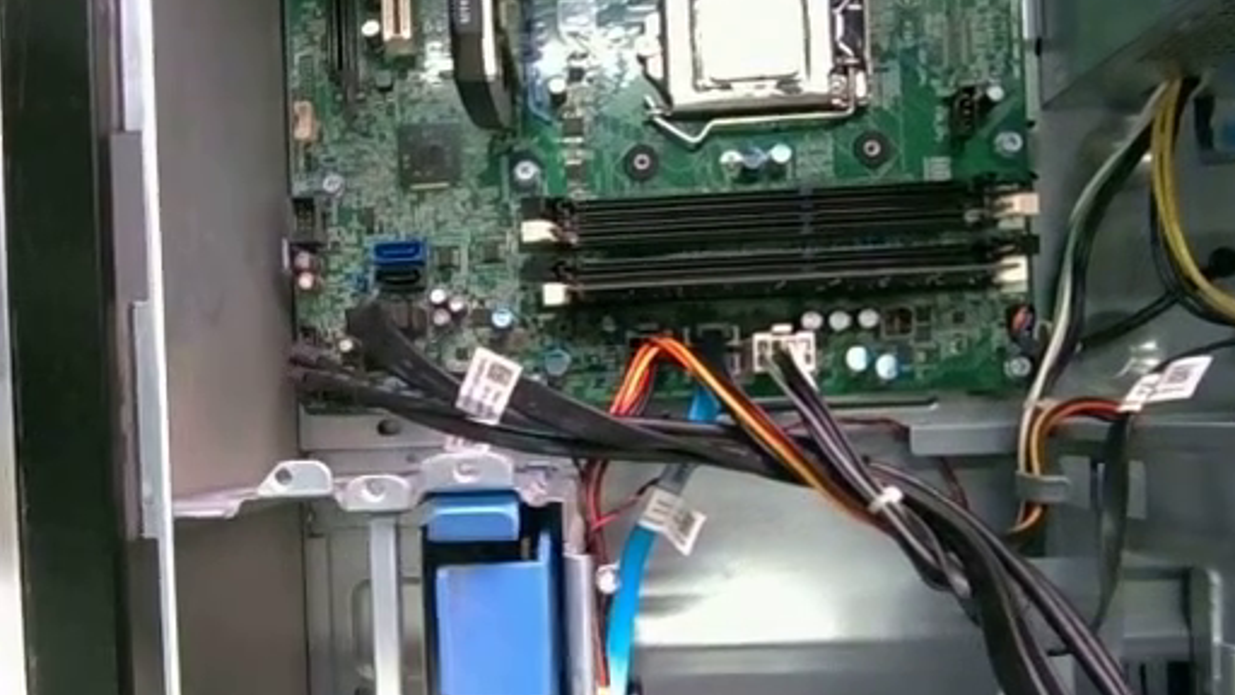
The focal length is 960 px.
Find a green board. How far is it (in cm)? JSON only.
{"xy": [389, 165], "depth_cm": 32.6}
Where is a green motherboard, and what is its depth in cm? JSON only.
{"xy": [843, 225], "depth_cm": 30.4}
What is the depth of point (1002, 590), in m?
0.236
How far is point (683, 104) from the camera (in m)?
0.313
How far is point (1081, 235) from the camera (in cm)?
30.4
